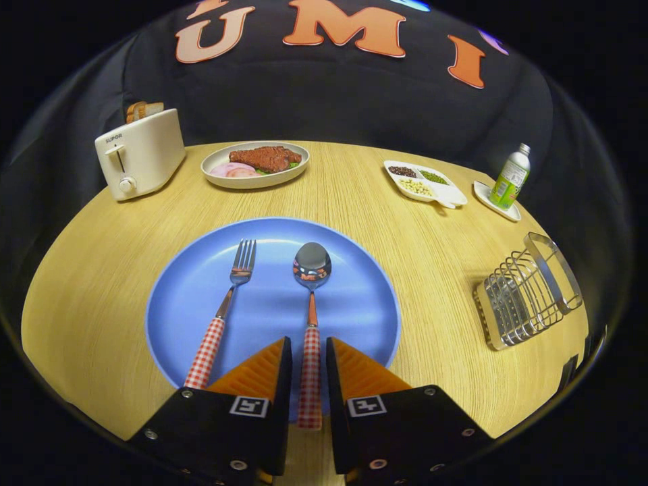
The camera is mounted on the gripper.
Question: I want to know how far the fork at (x=223, y=314) is from the food dish at (x=255, y=164). Answer in a sentence.
Answer: Going straight from the fork at (x=223, y=314) to the food dish at (x=255, y=164) covers 12.2 inches.

Question: The blue plate at (x=182, y=297) vs the toaster at (x=140, y=154), which is nearer the lens? Answer in a sentence.
Answer: For the blue plate at (x=182, y=297) versus the toaster at (x=140, y=154), closer to the camera is the blue plate.

Question: Estimate the real-world distance between the blue plate at (x=182, y=297) and the divided tray at (x=424, y=182). Answer in a sentence.
Answer: Between the blue plate at (x=182, y=297) and the divided tray at (x=424, y=182), the distance is 16.6 inches.

Question: Now find how far the toaster at (x=140, y=154) is from the spot at (x=138, y=335). Answer in a sentence.
Answer: The real-world distance between the spot at (x=138, y=335) and the toaster at (x=140, y=154) is approximately 12.4 inches.

Question: What's the depth to the food dish at (x=255, y=164)? Answer in a sentence.
Answer: The food dish at (x=255, y=164) lies at roughly 14.1 inches from the camera.

Question: Estimate depth: the divided tray at (x=424, y=182). Answer in a sentence.
Answer: By my estimate, the divided tray at (x=424, y=182) is 14.7 inches from the camera.

